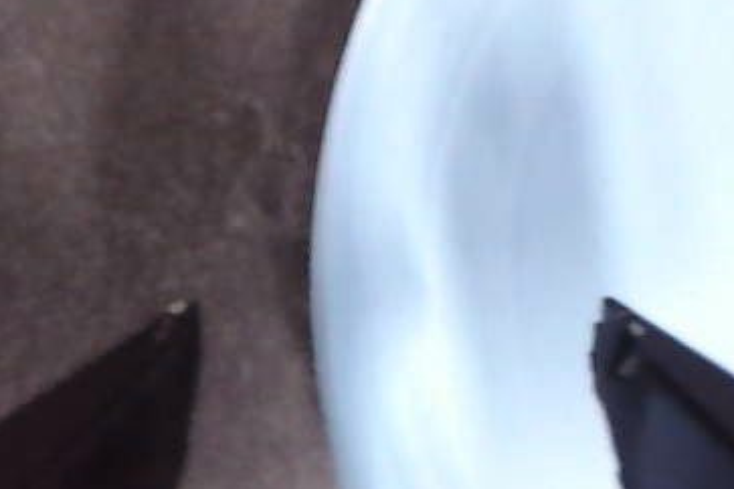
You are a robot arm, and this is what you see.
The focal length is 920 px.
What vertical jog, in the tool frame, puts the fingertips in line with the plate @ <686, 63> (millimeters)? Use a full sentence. The up/down move of the end effector in its own frame that lines it up with the plate @ <686, 63> is 26 mm up.
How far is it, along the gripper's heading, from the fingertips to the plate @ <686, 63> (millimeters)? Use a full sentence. The forward offset of the plate @ <686, 63> from the gripper's fingertips along the approach axis is 50 mm.
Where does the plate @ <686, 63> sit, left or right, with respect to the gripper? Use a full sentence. Relative to my fingers, the plate @ <686, 63> is on my right.
